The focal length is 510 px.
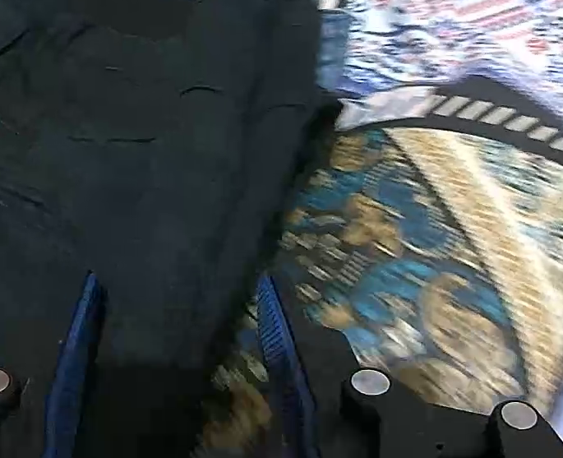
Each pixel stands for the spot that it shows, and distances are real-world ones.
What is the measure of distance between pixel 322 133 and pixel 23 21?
150 millimetres

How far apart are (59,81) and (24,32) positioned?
0.040m

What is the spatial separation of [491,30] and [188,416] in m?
0.222

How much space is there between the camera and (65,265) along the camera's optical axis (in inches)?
6.04

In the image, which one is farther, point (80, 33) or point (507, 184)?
point (80, 33)

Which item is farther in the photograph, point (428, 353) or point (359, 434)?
point (428, 353)

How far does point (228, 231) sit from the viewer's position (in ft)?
0.525

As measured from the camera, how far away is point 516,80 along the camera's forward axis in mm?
191

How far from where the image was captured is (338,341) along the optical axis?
9.5 cm

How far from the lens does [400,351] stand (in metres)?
0.132

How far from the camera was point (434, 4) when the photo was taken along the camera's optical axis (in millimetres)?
255

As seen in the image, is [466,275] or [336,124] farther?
[336,124]

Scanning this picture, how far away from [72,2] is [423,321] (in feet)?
0.681

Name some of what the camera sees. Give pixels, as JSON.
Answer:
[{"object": "black pants", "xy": [59, 145]}]

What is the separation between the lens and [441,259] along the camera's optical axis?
14.5cm

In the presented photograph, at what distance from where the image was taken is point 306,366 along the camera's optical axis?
0.089 metres

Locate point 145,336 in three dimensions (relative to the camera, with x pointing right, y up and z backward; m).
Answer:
(-0.037, -0.031, -0.138)

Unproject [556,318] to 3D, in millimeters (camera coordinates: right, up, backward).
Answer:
(83, -28, -135)
